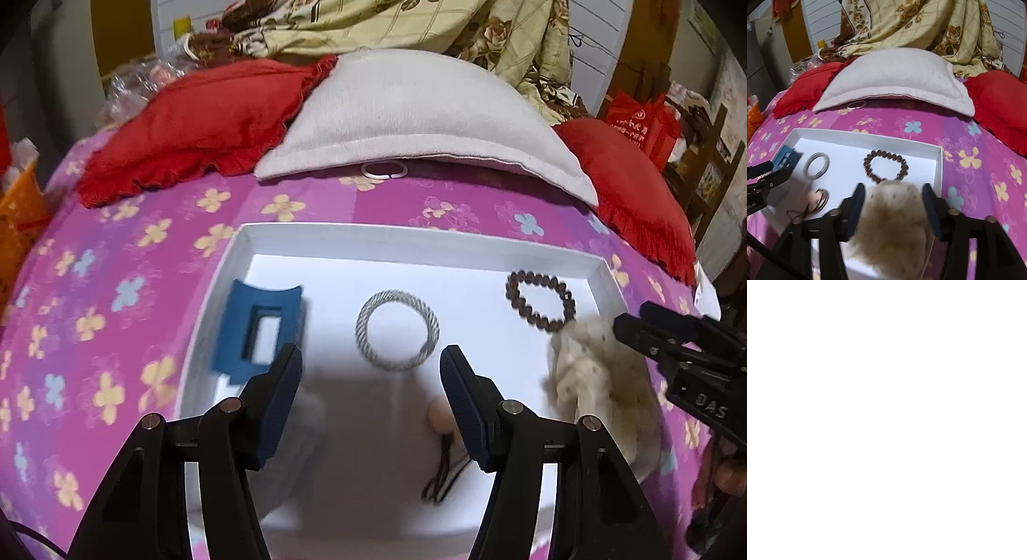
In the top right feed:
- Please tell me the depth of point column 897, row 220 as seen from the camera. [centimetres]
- 12.9 cm
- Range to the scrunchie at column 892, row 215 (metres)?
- 0.134 m
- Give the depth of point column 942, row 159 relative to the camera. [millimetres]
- 171 mm
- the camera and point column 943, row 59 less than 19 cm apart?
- nope
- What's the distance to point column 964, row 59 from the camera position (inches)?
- 23.1 in
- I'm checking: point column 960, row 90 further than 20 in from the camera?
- nope
